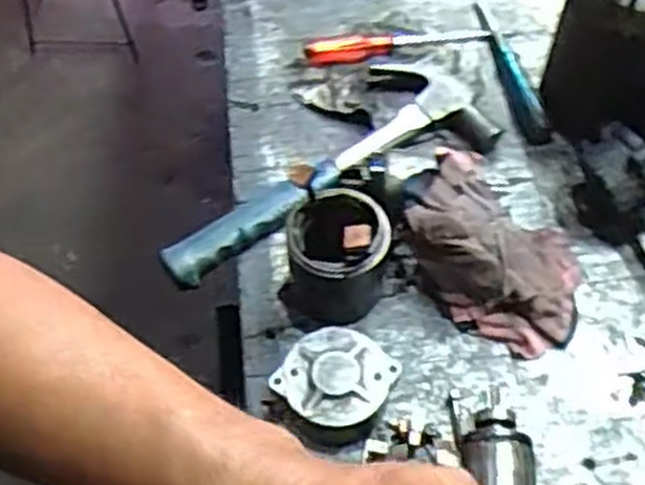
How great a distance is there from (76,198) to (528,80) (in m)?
1.261

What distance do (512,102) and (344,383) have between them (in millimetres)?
358

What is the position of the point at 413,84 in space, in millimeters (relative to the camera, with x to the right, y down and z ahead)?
(89, -154, 815)

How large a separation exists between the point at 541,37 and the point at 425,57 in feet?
0.444

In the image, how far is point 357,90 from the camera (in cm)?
82.4

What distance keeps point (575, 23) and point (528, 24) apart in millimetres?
168

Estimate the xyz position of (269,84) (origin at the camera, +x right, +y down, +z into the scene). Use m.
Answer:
(-0.054, -0.159, 0.841)

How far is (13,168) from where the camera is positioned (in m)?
1.865

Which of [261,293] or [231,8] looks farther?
[231,8]

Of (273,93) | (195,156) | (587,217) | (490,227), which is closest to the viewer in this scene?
(490,227)

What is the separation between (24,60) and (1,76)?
0.063 metres

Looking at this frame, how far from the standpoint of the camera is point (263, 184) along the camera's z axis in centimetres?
78.0

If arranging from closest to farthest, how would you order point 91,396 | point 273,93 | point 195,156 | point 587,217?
point 91,396, point 587,217, point 273,93, point 195,156

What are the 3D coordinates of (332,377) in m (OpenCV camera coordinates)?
(0.008, 0.100, 0.629)

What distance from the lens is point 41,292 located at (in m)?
0.416

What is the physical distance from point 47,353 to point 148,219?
1455 mm

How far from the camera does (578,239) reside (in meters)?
0.745

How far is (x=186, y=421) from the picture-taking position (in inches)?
14.97

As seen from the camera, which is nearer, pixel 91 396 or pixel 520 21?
pixel 91 396

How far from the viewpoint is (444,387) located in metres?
0.669

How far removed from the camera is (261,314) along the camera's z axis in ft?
2.310

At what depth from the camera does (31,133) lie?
73.16 inches

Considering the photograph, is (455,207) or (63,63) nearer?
(455,207)
